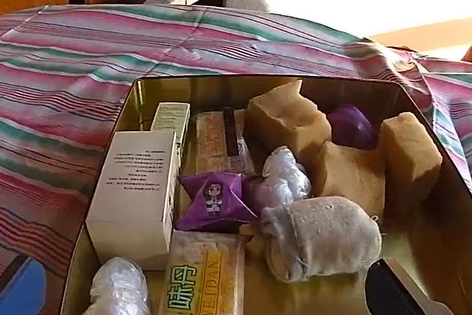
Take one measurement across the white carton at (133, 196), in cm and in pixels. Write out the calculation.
Actual size: about 5.4 cm
Edges: (94, 192), (173, 201)
Size in the image = sqrt((173 - 94)^2 + (201 - 192)^2) = 80 px
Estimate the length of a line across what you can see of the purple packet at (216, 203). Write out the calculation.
Actual size: about 4.3 cm
Edges: (216, 231), (217, 172)
Size in the image = sqrt((217 - 216)^2 + (231 - 172)^2) = 59 px
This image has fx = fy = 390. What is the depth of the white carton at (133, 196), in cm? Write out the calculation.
Distance = focal length * actual size / size in the image = 390 * 5.4 / 80 = 26.3 cm
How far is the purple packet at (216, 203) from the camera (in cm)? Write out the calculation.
Distance = focal length * actual size / size in the image = 390 * 4.3 / 59 = 28.4 cm
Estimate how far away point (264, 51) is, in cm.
52.1
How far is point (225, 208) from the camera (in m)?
0.265
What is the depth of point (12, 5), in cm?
90.8
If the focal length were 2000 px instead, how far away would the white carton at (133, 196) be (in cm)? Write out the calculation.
Distance = focal length * actual size / size in the image = 2000 * 5.4 / 80 = 135.0 cm
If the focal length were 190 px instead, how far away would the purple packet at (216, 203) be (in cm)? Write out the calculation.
Distance = focal length * actual size / size in the image = 190 * 4.3 / 59 = 13.8 cm
